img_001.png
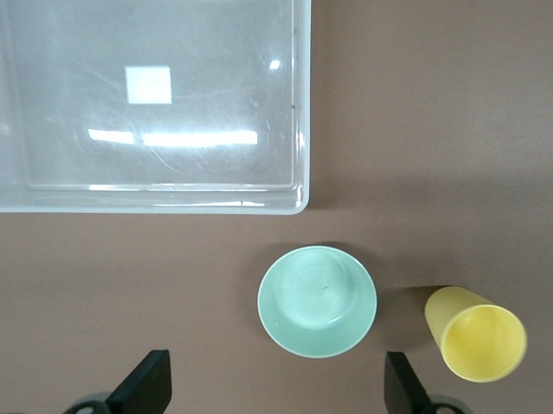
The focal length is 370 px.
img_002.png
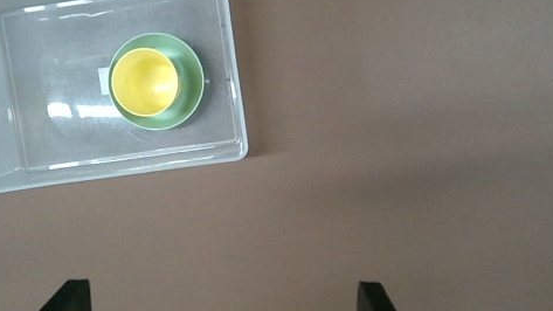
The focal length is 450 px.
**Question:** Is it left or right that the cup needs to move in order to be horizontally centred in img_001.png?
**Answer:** Left.

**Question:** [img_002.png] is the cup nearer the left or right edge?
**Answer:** Left.

